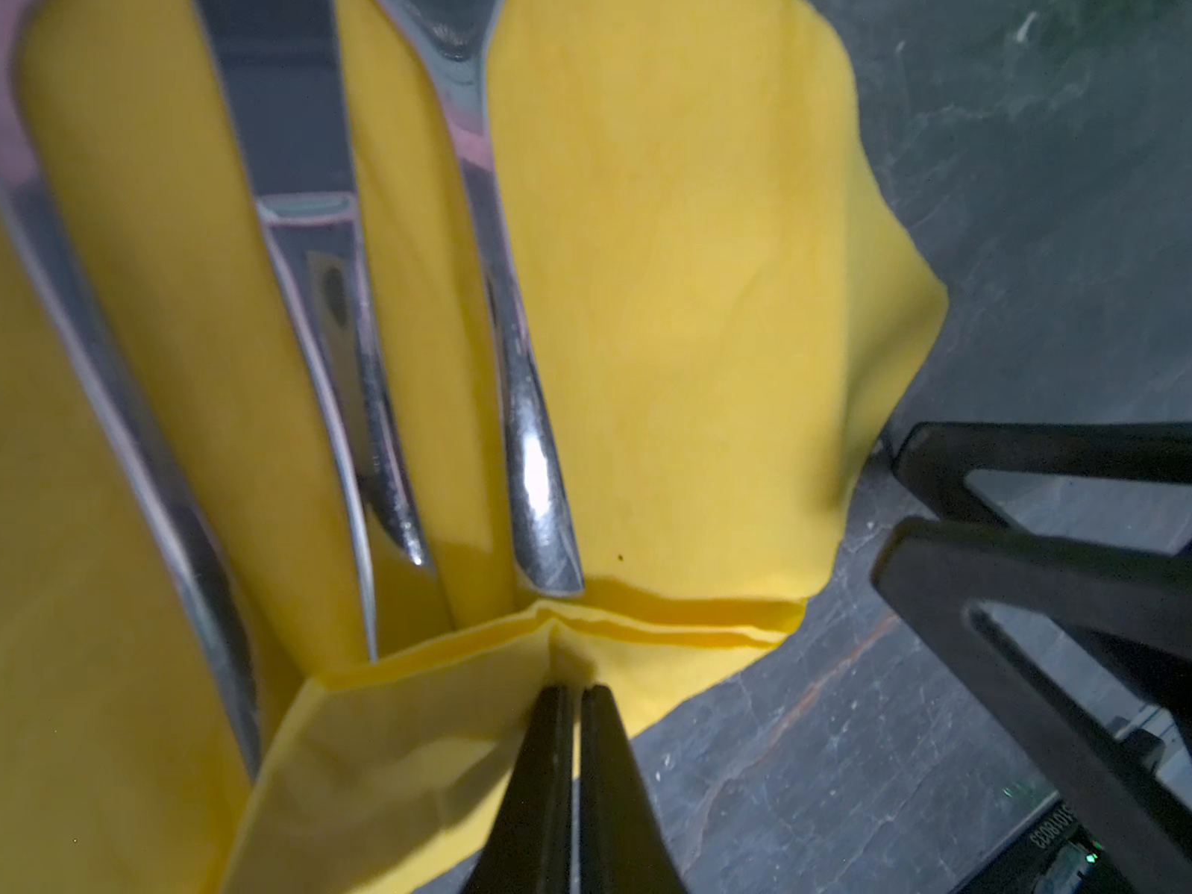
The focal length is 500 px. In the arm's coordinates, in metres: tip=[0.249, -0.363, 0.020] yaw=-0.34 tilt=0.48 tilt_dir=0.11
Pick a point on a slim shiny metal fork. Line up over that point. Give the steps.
Slim shiny metal fork: at (447, 27)
Where the gripper would land: (551, 695)
Error right in the picture ≈ -0.015 m
Error up in the picture ≈ 0.104 m
Picture right, in the arm's axes = (cos(yaw), sin(yaw)) = (cos(-0.34), sin(-0.34)) = (0.943, -0.333)
Picture up, in the arm's axes = (-sin(yaw), cos(yaw)) = (0.333, 0.943)
Move = error right · picture right + error up · picture up = -0.015 · (0.943, -0.333) + 0.104 · (0.333, 0.943) = (0.020, 0.103) m
Goal = tip + move = (0.249, -0.363) + (0.020, 0.103) = (0.269, -0.260) m
Distance to move = √(0.020² + 0.103²) = 0.105 m
Already lined up (within 0.02 m)? 0.105 ≥ 0.02, so no
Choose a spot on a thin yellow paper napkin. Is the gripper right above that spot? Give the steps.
Thin yellow paper napkin: at (731, 289)
Where the gripper would land: (551, 695)
Error right in the picture ≈ 0.034 m
Error up in the picture ≈ 0.074 m
Picture right, in the arm's axes = (cos(yaw), sin(yaw)) = (cos(-0.34), sin(-0.34)) = (0.943, -0.333)
Picture up, in the arm's axes = (-sin(yaw), cos(yaw)) = (0.333, 0.943)
Move = error right · picture right + error up · picture up = 0.034 · (0.943, -0.333) + 0.074 · (0.333, 0.943) = (0.057, 0.058) m
Goal = tip + move = (0.249, -0.363) + (0.057, 0.058) = (0.306, -0.305) m
Distance to move = √(0.057² + 0.058²) = 0.081 m
Lined up (within 0.02 m)? 0.081 ≥ 0.02, so no
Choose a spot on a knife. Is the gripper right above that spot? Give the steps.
Knife: at (274, 37)
Where the gripper would land: (551, 695)
Error right in the picture ≈ -0.034 m
Error up in the picture ≈ 0.100 m
Picture right, in the arm's axes = (cos(yaw), sin(yaw)) = (cos(-0.34), sin(-0.34)) = (0.943, -0.333)
Picture up, in the arm's axes = (-sin(yaw), cos(yaw)) = (0.333, 0.943)
Move = error right · picture right + error up · picture up = -0.034 · (0.943, -0.333) + 0.100 · (0.333, 0.943) = (0.001, 0.106) m
Goal = tip + move = (0.249, -0.363) + (0.001, 0.106) = (0.250, -0.257) m
Distance to move = √(0.001² + 0.106²) = 0.106 m
Lined up (within 0.02 m)? 0.106 ≥ 0.02, so no
